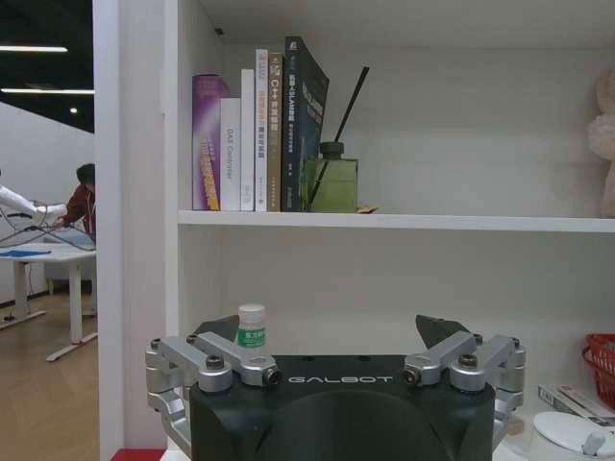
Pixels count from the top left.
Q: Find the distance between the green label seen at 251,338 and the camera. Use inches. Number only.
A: 21.9
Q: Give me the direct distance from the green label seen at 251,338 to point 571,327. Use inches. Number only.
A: 25.5
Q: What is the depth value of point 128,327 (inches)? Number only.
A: 31.3
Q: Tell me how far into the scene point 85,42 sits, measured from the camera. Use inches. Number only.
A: 152.5
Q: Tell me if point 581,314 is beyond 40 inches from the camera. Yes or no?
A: No.
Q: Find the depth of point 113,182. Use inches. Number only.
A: 30.2
